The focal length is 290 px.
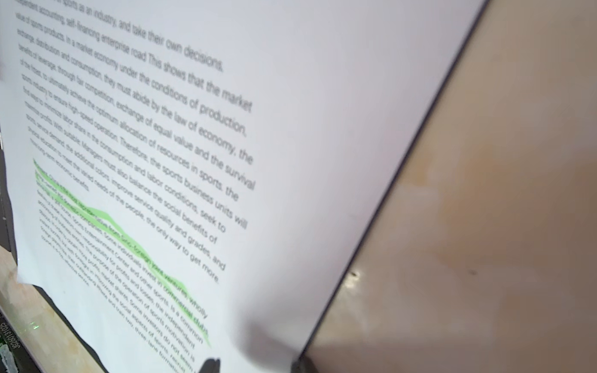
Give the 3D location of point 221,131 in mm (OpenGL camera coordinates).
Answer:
(-23, 15, -85)

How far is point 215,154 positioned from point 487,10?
68 mm

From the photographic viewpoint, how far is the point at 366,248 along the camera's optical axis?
0.075m

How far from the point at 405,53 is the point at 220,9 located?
47mm

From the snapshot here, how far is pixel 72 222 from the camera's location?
0.144m

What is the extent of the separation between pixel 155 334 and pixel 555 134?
0.155 m

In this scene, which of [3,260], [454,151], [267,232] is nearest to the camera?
[454,151]

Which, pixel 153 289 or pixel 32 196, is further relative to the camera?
pixel 32 196

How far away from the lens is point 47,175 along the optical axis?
145 millimetres

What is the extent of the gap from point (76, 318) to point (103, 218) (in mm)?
106

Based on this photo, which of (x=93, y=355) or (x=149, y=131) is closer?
(x=149, y=131)

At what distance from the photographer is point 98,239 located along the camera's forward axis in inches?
5.31

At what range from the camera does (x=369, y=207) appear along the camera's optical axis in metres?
0.072

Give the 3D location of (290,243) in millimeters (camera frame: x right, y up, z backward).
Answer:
(-3, -16, -83)

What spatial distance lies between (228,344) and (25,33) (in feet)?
0.529

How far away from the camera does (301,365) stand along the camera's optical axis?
86mm

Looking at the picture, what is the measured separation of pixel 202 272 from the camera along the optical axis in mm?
103

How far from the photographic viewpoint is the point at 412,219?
0.069 meters

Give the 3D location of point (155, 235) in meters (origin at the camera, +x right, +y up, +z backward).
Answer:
(-0.060, -0.019, -0.111)

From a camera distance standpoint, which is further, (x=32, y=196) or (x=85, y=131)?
(x=32, y=196)

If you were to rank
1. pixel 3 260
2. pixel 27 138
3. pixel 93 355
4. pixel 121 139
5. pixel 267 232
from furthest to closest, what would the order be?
pixel 3 260
pixel 93 355
pixel 27 138
pixel 121 139
pixel 267 232

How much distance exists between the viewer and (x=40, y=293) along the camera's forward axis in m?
0.206

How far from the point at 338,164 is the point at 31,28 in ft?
0.499
